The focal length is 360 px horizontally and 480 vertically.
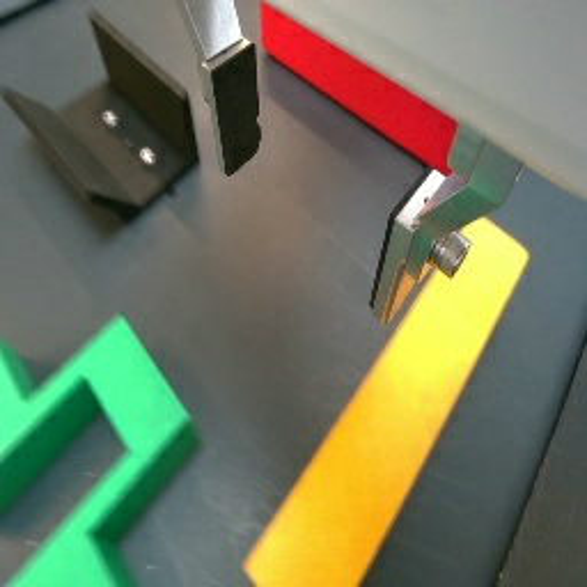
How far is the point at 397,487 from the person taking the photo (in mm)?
156

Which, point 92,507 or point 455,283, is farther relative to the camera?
point 455,283

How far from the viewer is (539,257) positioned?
25.4 cm

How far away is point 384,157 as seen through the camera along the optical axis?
0.294 meters

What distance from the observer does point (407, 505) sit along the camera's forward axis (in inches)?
7.36

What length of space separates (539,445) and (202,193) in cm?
25.1

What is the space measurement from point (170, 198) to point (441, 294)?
196mm

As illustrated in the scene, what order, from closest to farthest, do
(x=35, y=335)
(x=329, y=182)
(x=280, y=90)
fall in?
(x=35, y=335) < (x=329, y=182) < (x=280, y=90)

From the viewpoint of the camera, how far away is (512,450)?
19.9cm

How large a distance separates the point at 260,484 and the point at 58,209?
0.213 m

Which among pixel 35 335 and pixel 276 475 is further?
pixel 35 335

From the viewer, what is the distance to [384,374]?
6.96 inches

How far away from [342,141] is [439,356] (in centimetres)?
17.3

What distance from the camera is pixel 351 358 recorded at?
22.0 centimetres

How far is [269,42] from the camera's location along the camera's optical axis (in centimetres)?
33.9

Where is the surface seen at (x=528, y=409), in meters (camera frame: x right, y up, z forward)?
(0.142, -0.051, 0.209)

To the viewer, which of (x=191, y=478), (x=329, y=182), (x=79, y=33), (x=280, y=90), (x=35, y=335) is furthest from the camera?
(x=79, y=33)

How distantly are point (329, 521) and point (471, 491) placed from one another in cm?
9.1

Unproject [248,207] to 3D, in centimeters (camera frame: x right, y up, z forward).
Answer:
(-2.9, 4.8, 26.8)

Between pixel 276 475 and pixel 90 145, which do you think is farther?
pixel 90 145

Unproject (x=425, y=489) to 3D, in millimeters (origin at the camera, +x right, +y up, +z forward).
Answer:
(74, -79, 190)

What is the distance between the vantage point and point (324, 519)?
150 millimetres

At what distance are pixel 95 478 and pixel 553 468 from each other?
0.787ft
